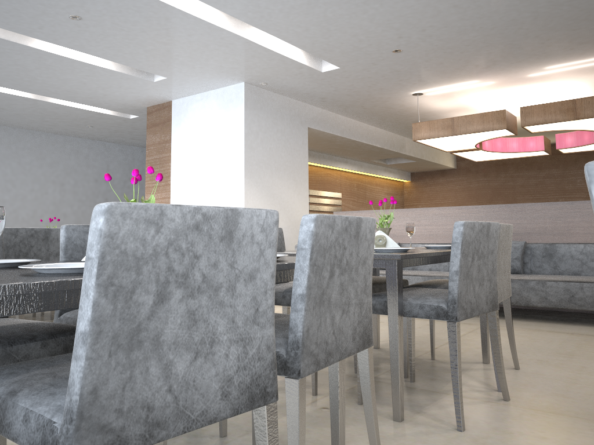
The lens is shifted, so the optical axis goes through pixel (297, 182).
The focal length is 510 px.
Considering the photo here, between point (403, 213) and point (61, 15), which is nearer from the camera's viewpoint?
point (61, 15)

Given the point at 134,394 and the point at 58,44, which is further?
the point at 58,44

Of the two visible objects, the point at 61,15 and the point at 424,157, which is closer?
the point at 61,15

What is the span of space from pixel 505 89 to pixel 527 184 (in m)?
4.78

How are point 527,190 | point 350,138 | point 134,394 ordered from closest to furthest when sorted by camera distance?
point 134,394 → point 350,138 → point 527,190

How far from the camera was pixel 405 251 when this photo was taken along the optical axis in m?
2.28

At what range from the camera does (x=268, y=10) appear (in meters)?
4.08

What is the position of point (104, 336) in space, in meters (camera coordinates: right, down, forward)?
(-0.28, 0.23, 0.75)

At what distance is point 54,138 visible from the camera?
28.8 ft

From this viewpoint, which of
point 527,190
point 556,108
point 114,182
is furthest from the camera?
point 527,190

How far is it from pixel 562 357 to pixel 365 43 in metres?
3.09

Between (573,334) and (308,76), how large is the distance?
361 cm

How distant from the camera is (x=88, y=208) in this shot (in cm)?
917

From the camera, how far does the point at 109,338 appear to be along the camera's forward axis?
0.76 m

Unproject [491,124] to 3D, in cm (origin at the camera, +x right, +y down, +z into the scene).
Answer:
(223, -67, 590)

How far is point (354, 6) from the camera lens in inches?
158

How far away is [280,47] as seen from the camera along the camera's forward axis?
16.6 feet

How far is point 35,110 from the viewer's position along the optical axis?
282 inches

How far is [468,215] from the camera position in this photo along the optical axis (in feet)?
17.4

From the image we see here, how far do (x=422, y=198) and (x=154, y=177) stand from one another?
22.8ft

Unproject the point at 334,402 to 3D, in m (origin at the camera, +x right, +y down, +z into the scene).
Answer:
(0.12, 0.70, 1.63)

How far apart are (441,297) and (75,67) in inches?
186

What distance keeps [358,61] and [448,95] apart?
73.6 inches
